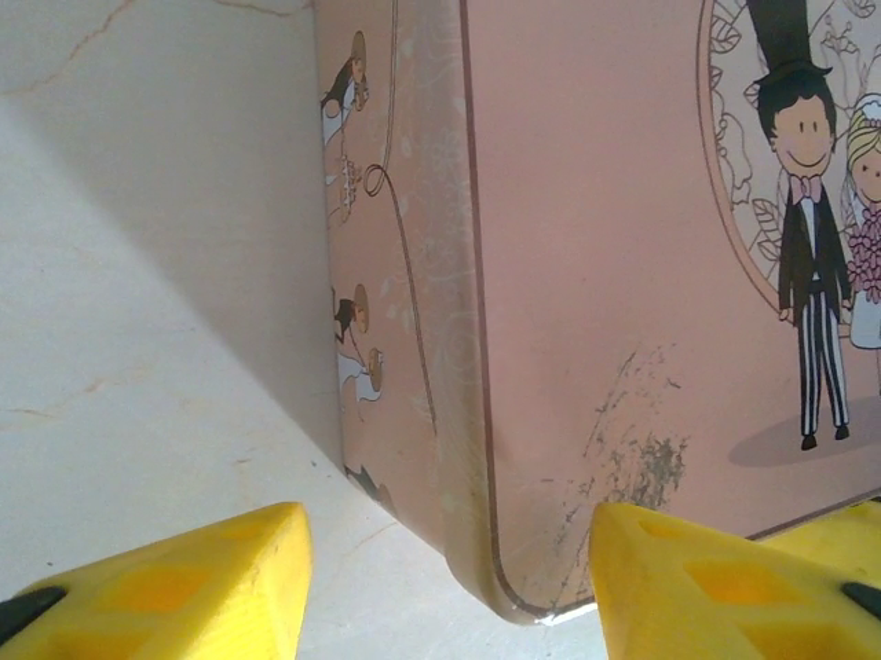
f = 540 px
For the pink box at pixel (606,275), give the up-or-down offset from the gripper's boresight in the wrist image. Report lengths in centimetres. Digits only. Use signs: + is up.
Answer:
+3.5
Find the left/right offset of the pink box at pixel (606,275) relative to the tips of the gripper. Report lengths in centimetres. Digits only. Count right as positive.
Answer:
+3.1
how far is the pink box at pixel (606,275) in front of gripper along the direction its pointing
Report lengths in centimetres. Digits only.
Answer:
3.3
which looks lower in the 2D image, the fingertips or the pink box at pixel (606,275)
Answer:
the fingertips
